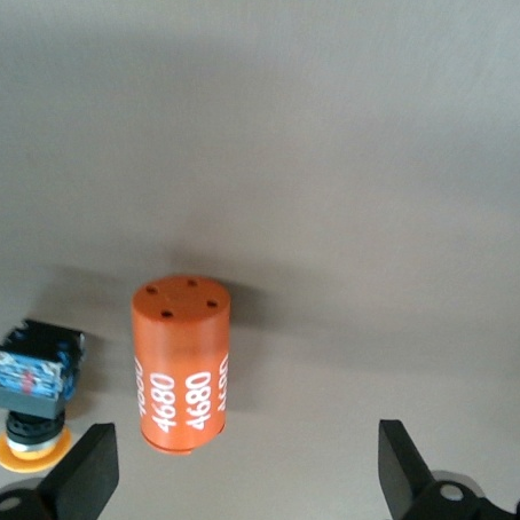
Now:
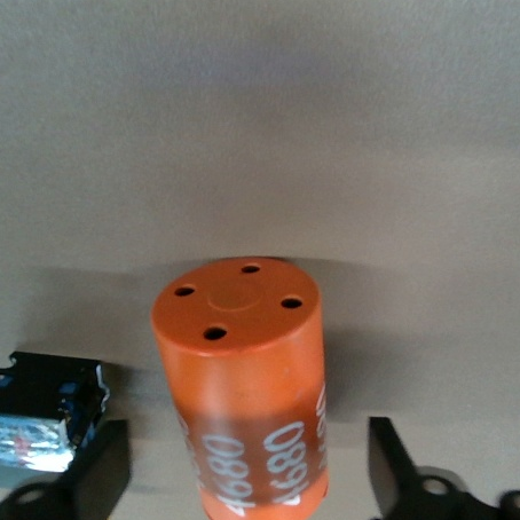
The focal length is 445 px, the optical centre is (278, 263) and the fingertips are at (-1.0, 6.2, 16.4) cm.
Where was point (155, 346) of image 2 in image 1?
[127, 320]
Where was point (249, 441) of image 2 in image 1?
[177, 379]
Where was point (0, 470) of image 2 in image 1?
[8, 394]
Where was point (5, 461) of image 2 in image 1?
[13, 388]
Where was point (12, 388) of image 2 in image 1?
[25, 340]
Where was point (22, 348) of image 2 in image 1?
[33, 317]
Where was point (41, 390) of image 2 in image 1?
[45, 343]
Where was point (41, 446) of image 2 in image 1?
[41, 380]
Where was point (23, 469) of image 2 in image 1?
[25, 395]
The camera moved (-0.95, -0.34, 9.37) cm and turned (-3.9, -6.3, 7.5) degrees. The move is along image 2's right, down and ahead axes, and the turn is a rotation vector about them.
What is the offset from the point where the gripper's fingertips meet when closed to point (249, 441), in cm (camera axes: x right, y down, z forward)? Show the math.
Match in image 1: (177, 379)
Lens distortion: small
Without the rotation = (177, 379) rotated by (3.9, 6.3, -7.5) degrees = (242, 354)
Shift in y = 354 − 441 = -87 px
Pixels from centre = 354 − 263 = 91 px
Depth = (focal length × move down − pixels from centre × move ahead) / shift = (445 × (-0.34) − 91 × 9.37) / (-87) = (-151.3 − 852.67) / (-87) = -1003.97 / (-87) = 11.5 cm
Right of the camera = (x − centre x) × depth / focal length = (249 − 278) × 11.5 / 445 = -0.7 cm
Down from the camera = (y − centre y) × depth / focal length = (441 − 263) × 11.5 / 445 = 4.6 cm
From the fingertips = (right, down, depth) − fingertips = (-0.7, 4.6, 11.5) − (-1.0, 6.2, 16.4) = (0.3, -1.6, -4.9) cm
Between the fingers? no
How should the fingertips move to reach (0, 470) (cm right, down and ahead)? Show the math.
Match in image 1: (8, 394)
Lens distortion: small
Without the rotation = (8, 394) rotated by (3.9, 6.3, -7.5) degrees = (91, 384)
Shift in x = 91 − 0 = 91 px
Pixels from centre = 91 − 278 = -187 px
Depth = (focal length × move right − pixels from centre × move ahead) / shift = (445 × (-0.95) − (-187) × 9.37) / 91 = (-422.75 − (-1752.19)) / 91 = 1329.44 / 91 = 14.6 cm
Right of the camera = (x − centre x) × depth / focal length = (0 − 278) × 14.6 / 445 = -9.1 cm
Down from the camera = (y − centre y) × depth / focal length = (470 − 263) × 14.6 / 445 = 6.8 cm
From the fingertips = (right, down, depth) − fingertips = (-9.1, 6.8, 14.6) − (-1.0, 6.2, 16.4) = (-8.1, 0.6, -1.8) cm
Between the fingers? no
